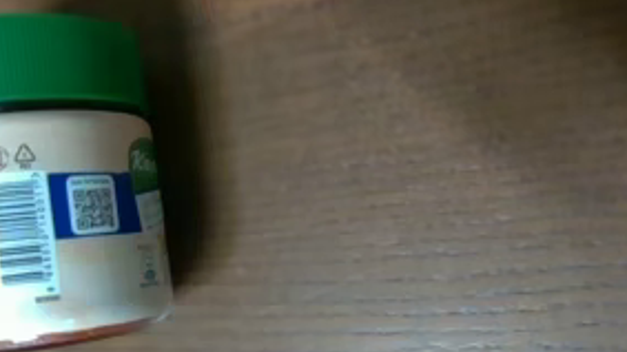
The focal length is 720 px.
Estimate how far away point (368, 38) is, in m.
0.204
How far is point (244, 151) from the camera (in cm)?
22.2
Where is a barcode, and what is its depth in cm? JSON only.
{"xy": [16, 193], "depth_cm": 17.7}
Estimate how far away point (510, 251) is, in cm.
19.7
